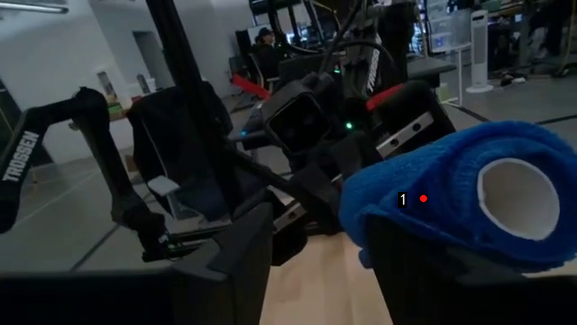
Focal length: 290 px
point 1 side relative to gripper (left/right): Right
